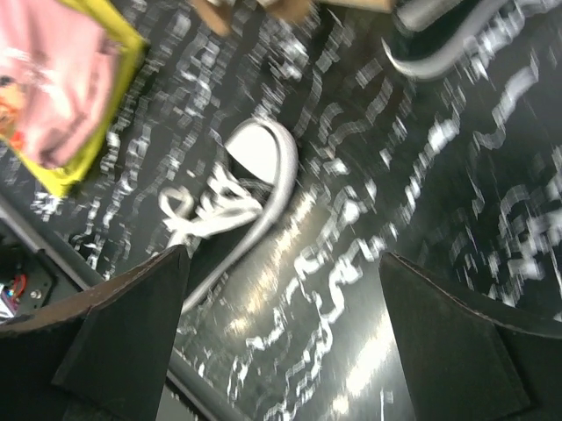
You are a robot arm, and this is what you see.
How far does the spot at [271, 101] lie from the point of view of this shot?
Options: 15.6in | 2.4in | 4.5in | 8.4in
15.6in
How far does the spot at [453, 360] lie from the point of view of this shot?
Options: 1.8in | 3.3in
3.3in
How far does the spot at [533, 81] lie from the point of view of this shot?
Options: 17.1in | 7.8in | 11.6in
11.6in
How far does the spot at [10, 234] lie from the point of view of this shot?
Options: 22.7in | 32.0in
22.7in
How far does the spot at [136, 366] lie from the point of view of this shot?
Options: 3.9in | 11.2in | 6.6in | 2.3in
3.9in
